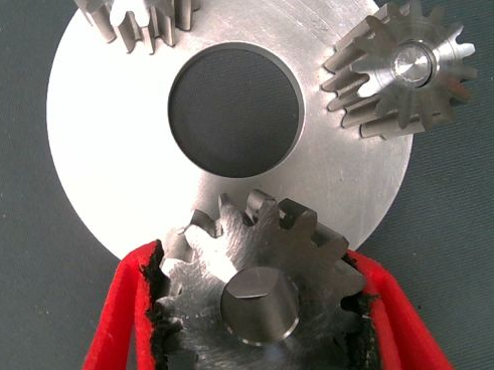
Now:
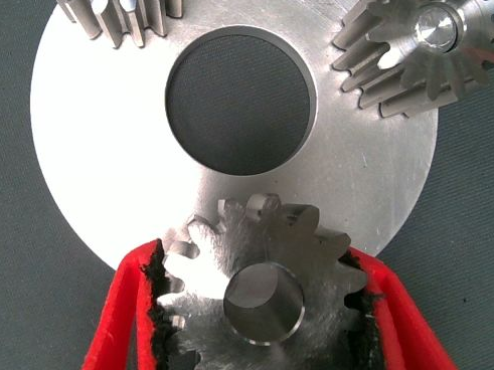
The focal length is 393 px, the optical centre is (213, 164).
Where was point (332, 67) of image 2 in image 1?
[321, 88]
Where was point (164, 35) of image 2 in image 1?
[172, 45]
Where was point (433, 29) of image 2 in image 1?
[409, 65]
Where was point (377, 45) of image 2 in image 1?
[359, 75]
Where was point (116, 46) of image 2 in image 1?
[128, 51]
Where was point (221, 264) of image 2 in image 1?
moved
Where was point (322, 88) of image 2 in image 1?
[310, 106]
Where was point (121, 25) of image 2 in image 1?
[134, 33]
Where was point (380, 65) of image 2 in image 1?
[359, 94]
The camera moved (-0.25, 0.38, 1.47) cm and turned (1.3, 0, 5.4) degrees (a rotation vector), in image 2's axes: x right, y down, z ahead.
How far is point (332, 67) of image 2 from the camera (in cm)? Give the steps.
Same point in image 1: (321, 88)
Lens distortion: small
Corrected for the turn = (321, 88) rotated by (-1.3, 0, -5.4) degrees = (313, 87)
Shift in y = 87 − 67 = 20 px
Pixels from centre = 87 − 164 = -77 px
Depth = (focal length × move down − pixels from centre × move ahead) / shift = (393 × 0.38 − (-77) × 1.47) / 20 = (149.34 − (-113.19)) / 20 = 262.53 / 20 = 13.1 cm
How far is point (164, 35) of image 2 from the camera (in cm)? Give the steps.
Same point in image 1: (172, 45)
Lens distortion: small
Corrected for the turn = (172, 45) rotated by (-1.3, 0, -5.4) degrees = (162, 59)
Shift in y = 59 − 35 = 24 px
Pixels from centre = 59 − 164 = -105 px
Depth = (focal length × move down − pixels from centre × move ahead) / shift = (393 × 0.38 − (-105) × 1.47) / 24 = (149.34 − (-154.35)) / 24 = 303.69 / 24 = 12.7 cm
